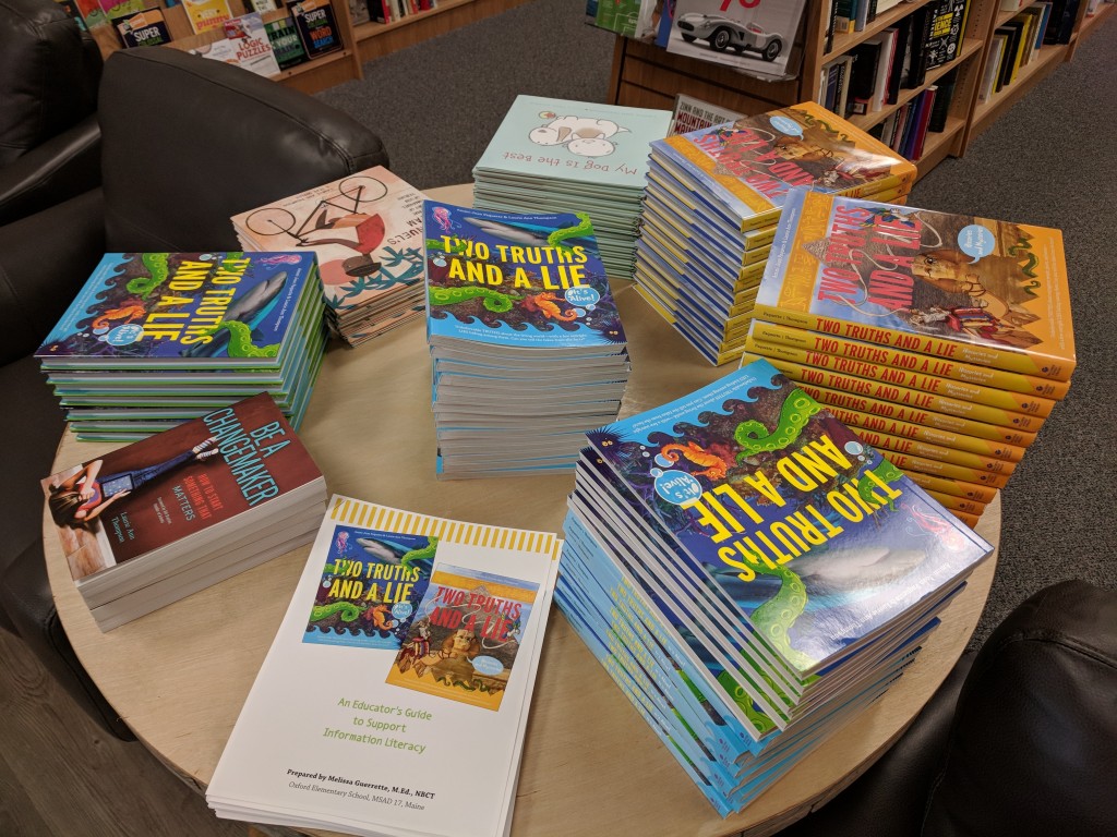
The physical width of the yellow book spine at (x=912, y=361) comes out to 0.013 m.
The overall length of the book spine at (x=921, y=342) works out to 0.219 m.
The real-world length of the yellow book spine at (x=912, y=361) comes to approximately 0.222 m.
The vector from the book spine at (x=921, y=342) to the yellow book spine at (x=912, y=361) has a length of 0.015 m.
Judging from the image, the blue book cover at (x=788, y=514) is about 0.218 m long.
